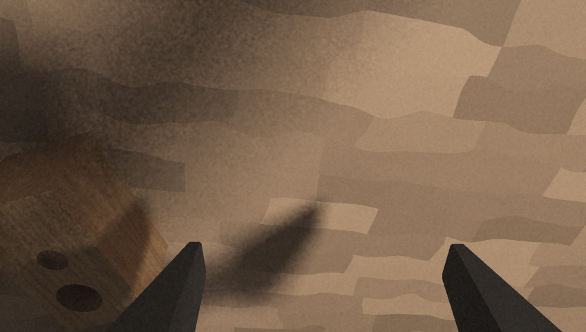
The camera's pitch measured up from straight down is 35 degrees.
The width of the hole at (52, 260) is 12 millimeters.
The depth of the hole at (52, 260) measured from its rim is 5 millimeters.
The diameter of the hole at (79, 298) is 20 millimeters.
